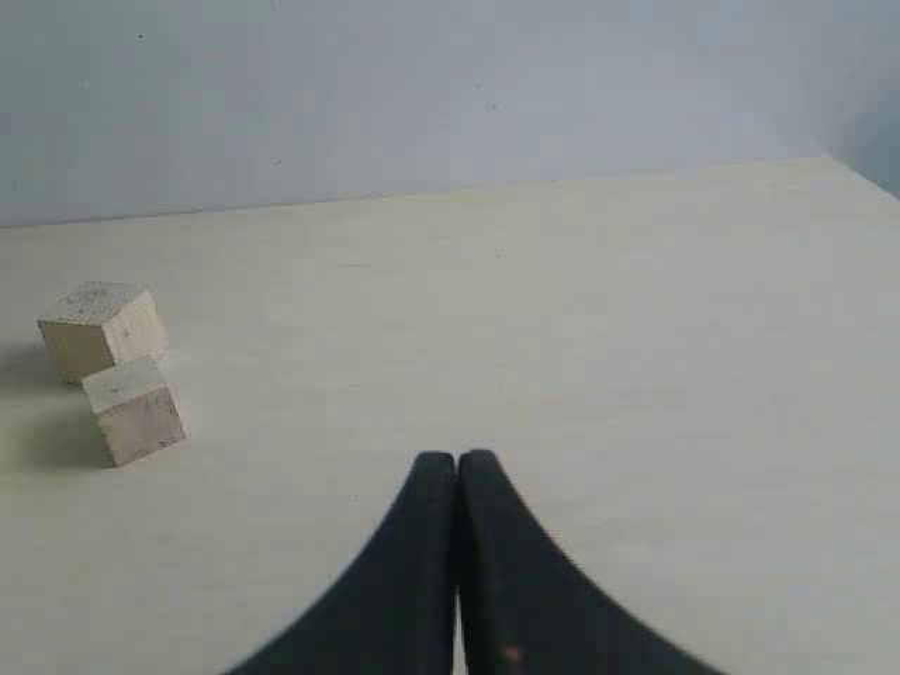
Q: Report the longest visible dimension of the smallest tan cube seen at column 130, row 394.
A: 5 cm
